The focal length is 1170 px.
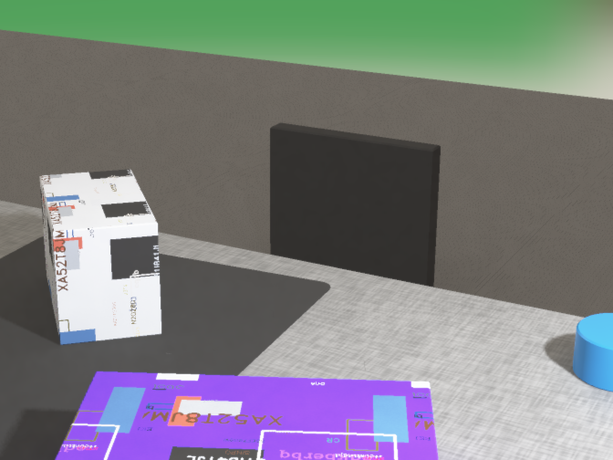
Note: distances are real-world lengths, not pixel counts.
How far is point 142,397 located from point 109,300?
0.155 meters

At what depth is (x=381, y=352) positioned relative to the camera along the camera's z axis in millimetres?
709

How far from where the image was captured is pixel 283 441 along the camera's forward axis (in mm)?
528

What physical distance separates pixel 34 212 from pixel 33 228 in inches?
1.58

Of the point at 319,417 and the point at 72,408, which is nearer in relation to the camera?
the point at 319,417

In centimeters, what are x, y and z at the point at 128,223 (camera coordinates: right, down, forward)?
(-10.8, -0.4, 70.1)

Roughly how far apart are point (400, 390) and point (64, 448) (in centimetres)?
16.5

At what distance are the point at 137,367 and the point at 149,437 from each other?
158 millimetres

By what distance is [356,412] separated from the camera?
554 mm

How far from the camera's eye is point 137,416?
548 mm

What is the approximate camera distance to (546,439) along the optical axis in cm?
61.4

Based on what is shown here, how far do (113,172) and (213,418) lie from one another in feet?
0.964

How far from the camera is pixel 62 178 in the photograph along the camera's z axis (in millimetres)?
784

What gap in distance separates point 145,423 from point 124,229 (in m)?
0.183

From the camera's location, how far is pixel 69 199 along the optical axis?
2.435ft

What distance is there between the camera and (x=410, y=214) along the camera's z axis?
284.7 centimetres

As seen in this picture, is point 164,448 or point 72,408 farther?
point 72,408

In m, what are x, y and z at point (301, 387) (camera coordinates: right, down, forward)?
(-0.002, 0.078, 0.577)

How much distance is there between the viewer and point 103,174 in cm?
79.2

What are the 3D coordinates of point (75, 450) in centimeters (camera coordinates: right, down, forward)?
(-10.3, 9.8, 51.8)
